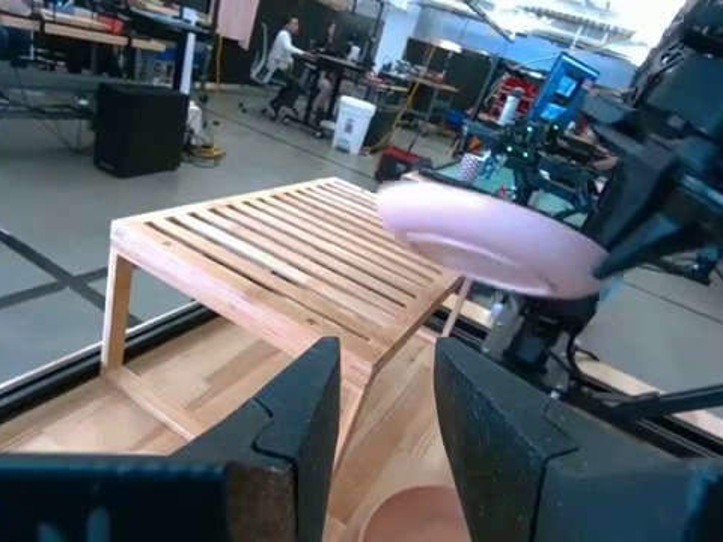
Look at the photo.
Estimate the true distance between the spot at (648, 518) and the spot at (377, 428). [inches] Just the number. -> 19.8
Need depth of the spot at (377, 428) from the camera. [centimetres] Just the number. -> 52.5
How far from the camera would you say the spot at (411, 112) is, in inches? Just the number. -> 205.3
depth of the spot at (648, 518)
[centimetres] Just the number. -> 4.4
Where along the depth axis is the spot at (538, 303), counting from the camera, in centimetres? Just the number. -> 66.2
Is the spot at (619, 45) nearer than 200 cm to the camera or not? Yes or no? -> no
